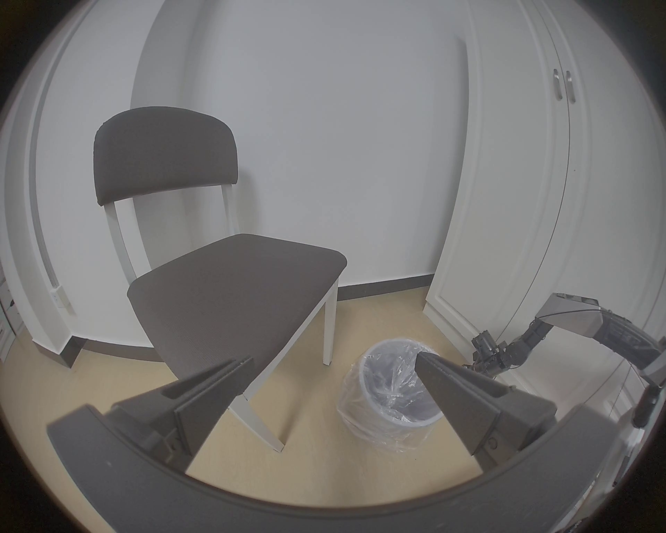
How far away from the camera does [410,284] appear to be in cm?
108.1

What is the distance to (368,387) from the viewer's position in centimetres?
36.5

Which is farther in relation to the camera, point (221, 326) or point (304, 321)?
point (304, 321)

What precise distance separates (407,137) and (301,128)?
0.462m

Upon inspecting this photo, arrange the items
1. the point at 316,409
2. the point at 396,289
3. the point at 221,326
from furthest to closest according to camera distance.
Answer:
the point at 396,289 → the point at 316,409 → the point at 221,326

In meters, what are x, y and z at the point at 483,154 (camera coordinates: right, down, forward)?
(0.546, -0.410, 0.461)

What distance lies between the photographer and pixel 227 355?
0.166 metres

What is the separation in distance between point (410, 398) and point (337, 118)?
93.0 cm

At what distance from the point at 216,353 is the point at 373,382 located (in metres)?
0.367

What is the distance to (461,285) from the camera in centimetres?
64.7

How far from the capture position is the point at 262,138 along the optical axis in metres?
0.528

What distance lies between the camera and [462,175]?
0.573 m

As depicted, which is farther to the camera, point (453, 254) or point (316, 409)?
point (453, 254)

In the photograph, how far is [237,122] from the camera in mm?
473

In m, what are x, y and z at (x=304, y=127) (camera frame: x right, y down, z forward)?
(-0.101, -0.508, 0.547)

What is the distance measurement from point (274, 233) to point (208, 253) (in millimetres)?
352

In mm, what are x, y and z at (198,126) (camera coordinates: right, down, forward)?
(-337, -357, 314)

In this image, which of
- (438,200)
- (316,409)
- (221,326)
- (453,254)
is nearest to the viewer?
(221,326)

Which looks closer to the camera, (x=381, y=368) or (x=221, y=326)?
(x=221, y=326)

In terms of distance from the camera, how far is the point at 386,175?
71.9cm

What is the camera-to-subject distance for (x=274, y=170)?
0.596 m

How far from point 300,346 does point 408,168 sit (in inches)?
35.85

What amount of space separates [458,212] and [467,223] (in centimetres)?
6.4
